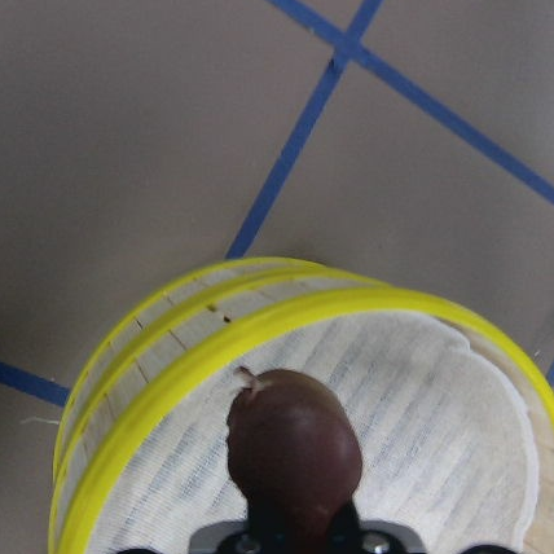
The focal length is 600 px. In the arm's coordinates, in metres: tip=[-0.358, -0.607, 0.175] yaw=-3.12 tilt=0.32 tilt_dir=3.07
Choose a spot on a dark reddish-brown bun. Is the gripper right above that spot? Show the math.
Dark reddish-brown bun: pixel (293, 440)
Where the gripper would land: (212, 400)
Gap right in the image: about -0.012 m (as if seen from straight overhead; perspective puts the point's pixel right of the landing spot)
Gap up in the image: about 0.028 m (as if seen from straight overhead; perspective puts the point's pixel below the landing spot)
Image right, in the arm's axes = (cos(yaw), sin(yaw)) = (cos(-3.12), sin(-3.12)) = (-1.000, -0.022)
Image up, in the arm's axes = (-sin(yaw), cos(yaw)) = (0.022, -1.000)
Move = gap right * image right + gap up * image up = -0.012 * (-1.000, -0.022) + 0.028 * (0.022, -1.000) = (0.013, -0.028) m
New position = tip + move = (-0.358, -0.607) + (0.013, -0.028) = (-0.345, -0.635) m
Length of the move = sqrt(0.013^2 + (-0.028)^2) = 0.031 m
Lined up (within 0.02 m)? 0.031 >= 0.02, so no
